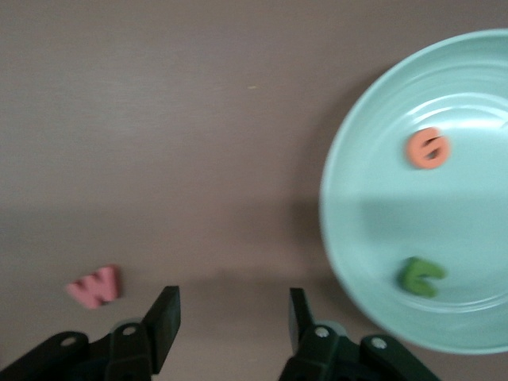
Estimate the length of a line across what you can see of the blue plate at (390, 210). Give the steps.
Real size ≈ 18.1 cm
Opposite edges: (413, 55), (413, 342)
Size in pixels = 342 - 55 = 287 px
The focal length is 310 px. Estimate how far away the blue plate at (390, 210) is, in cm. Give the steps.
Depth = focal length * real size / size in pixels = 310 * 18.1 / 287 = 19.6 cm
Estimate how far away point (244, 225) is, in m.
0.218
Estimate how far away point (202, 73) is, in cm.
20.8
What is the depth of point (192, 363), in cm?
23.2
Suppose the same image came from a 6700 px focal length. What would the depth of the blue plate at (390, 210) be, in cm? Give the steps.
Depth = focal length * real size / size in pixels = 6700 * 18.1 / 287 = 422.5 cm
